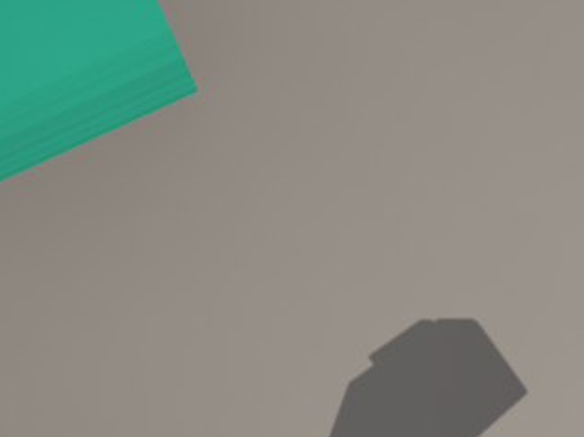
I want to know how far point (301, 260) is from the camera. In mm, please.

Around 163 millimeters

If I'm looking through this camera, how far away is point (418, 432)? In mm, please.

Around 155 millimeters

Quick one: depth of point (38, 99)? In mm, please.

Around 143 millimeters

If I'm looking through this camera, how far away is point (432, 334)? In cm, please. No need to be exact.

Around 16 centimeters

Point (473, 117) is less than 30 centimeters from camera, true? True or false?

True

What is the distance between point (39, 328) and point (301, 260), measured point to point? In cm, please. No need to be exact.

Around 5 centimeters

